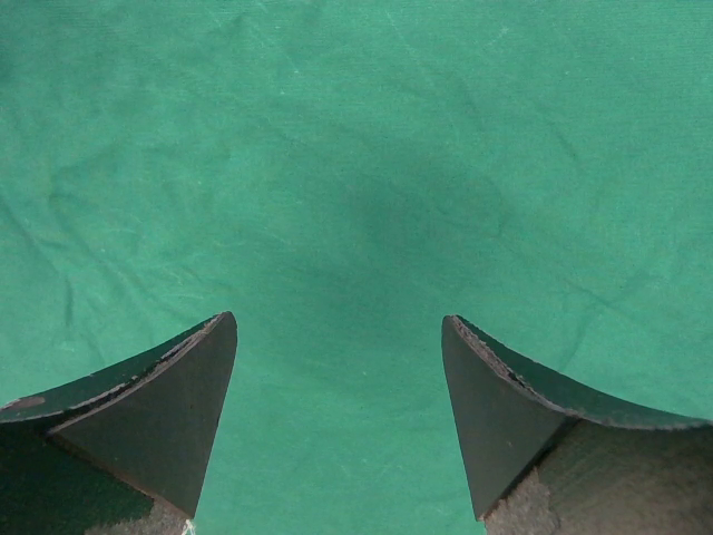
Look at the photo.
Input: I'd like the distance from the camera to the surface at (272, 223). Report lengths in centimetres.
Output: 26.1 centimetres
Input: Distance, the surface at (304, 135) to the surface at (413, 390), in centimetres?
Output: 17.2 centimetres
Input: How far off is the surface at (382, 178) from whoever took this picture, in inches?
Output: 10.0 inches
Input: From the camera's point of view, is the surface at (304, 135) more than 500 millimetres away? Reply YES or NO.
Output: NO
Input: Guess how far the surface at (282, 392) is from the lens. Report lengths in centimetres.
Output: 28.8 centimetres
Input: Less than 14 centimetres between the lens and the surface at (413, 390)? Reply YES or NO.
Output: NO
